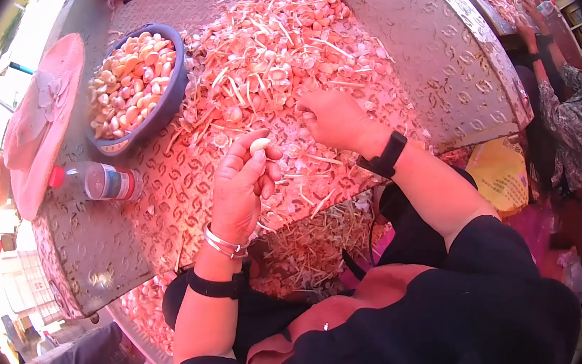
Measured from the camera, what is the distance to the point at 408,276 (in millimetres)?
225

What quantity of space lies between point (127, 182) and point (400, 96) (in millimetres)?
566

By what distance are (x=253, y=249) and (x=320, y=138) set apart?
1.783ft

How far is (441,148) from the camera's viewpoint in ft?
1.17

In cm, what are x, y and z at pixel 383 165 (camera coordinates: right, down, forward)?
(12.1, -2.2, 27.3)

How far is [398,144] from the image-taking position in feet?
0.83

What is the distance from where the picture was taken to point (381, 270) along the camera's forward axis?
0.28 m

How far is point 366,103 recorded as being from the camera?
0.39 m

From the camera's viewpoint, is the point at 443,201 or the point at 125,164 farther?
the point at 125,164

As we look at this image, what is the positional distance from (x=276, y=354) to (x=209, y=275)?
153 mm

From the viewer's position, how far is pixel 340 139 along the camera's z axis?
28.5cm

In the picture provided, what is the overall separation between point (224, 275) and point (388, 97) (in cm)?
42.3

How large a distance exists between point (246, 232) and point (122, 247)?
30.2 centimetres

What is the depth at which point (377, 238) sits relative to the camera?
702mm

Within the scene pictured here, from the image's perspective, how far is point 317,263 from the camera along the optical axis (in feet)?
2.30

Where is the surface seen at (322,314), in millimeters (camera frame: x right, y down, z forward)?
(47, 198, 286)

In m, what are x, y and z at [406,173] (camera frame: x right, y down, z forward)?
(0.148, -0.011, 0.256)

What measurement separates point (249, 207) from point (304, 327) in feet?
0.64

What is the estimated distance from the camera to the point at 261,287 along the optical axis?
70.6cm
